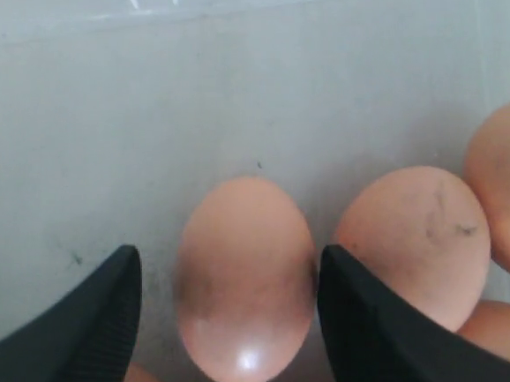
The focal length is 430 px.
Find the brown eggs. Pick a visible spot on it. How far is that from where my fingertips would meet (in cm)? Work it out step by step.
Where the fingertips would meet: at (235, 276), depth ≈ 12.0 cm
Brown eggs: at (246, 275), depth ≈ 11.1 cm
Ahead = object depth - fingertip depth = 11.1 - 12.0 = -0.9 cm
Right of the fingertips ≈ 0.3 cm
Down from the fingertips ≈ -0.3 cm
Straight-line distance = sqrt(ahead^2 + right^2 + down^2) = sqrt((-0.9)^2 + 0.3^2 + (-0.3)^2) = 1.0 cm
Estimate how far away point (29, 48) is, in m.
0.150
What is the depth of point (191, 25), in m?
0.156
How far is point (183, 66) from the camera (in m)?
0.156
